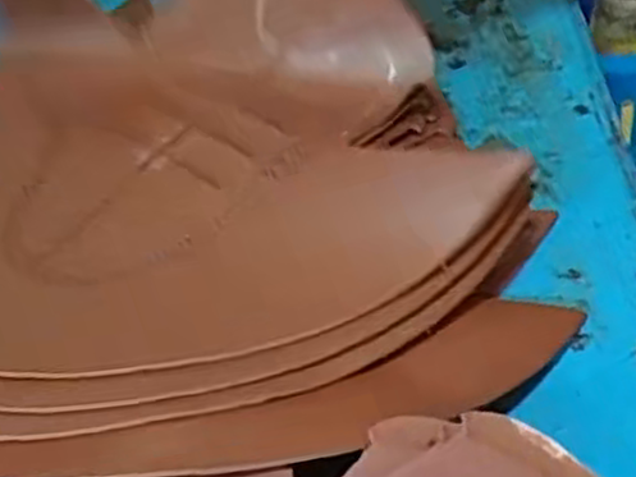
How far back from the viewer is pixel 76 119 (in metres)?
0.32

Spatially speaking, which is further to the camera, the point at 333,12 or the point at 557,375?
the point at 333,12

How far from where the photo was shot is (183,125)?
1.022 ft

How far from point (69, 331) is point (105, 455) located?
0.04 metres

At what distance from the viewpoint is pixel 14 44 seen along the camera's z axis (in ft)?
1.09

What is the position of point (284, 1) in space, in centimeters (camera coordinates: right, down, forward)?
(-1.0, -7.7, 32.5)

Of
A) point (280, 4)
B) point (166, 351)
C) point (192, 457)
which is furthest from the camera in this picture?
point (280, 4)

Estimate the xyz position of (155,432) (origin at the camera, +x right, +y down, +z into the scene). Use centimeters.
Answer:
(-3.9, 4.7, 23.9)

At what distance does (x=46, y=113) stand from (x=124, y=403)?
121 millimetres

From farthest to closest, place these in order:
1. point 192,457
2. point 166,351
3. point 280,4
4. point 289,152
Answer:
point 280,4
point 289,152
point 166,351
point 192,457

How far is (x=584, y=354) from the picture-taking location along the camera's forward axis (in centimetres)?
26.9

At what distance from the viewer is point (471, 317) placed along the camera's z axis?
0.906 ft

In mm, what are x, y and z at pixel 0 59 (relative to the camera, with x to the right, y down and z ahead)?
(-103, -58, 335)

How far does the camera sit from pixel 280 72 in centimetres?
31.8

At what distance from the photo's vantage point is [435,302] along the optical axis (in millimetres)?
266

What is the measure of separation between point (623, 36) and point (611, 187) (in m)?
0.91

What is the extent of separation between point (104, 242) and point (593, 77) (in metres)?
0.19

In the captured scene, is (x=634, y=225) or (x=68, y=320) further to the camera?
(x=634, y=225)

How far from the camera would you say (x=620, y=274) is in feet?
0.95

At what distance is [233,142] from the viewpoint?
304 millimetres

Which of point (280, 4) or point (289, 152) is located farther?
point (280, 4)

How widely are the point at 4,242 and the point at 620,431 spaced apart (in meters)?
0.18

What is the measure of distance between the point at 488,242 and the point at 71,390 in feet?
0.39
